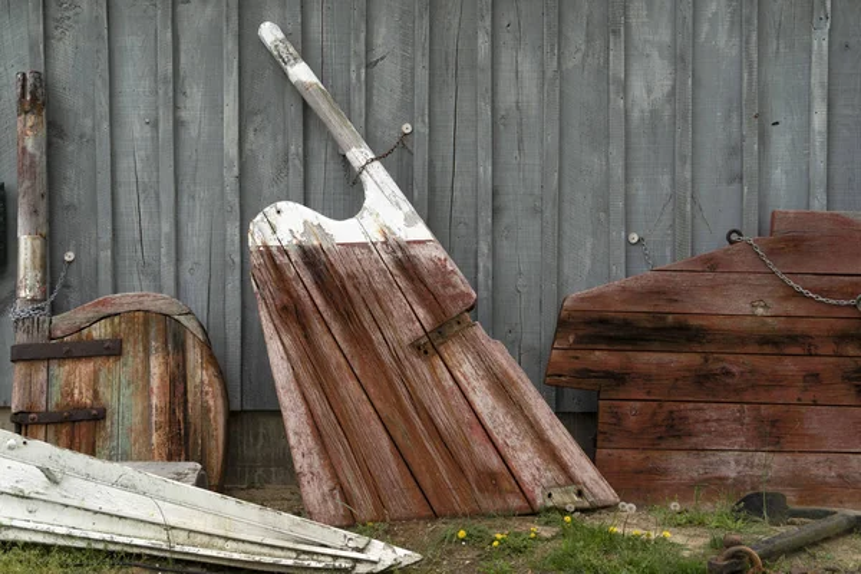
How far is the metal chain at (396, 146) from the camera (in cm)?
513.3
